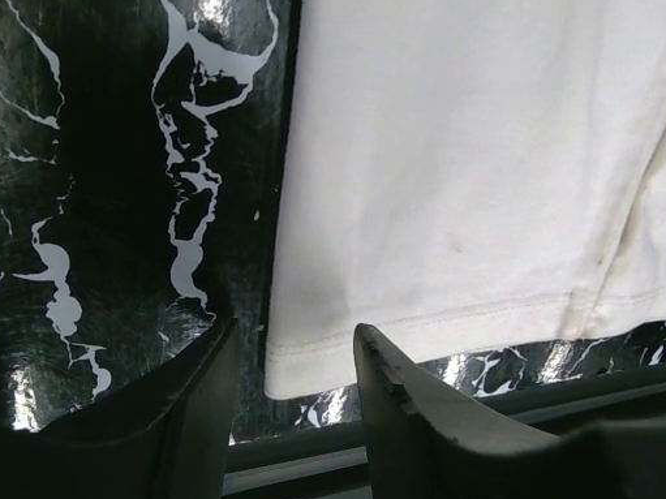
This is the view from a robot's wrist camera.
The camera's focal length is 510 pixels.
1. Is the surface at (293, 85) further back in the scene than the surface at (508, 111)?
No.
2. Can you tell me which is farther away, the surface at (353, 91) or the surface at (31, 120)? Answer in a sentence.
The surface at (353, 91) sits farther back.
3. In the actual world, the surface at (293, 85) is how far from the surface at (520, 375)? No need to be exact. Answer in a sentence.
That's roughly 170 mm.
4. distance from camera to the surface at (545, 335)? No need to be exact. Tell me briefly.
203 mm from the camera.
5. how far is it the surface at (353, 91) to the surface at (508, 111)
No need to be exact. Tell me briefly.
Best guess: 52 mm.
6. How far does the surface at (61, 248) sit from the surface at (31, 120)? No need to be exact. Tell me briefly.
Around 32 mm, point to point.
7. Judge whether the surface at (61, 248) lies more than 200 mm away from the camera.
No.
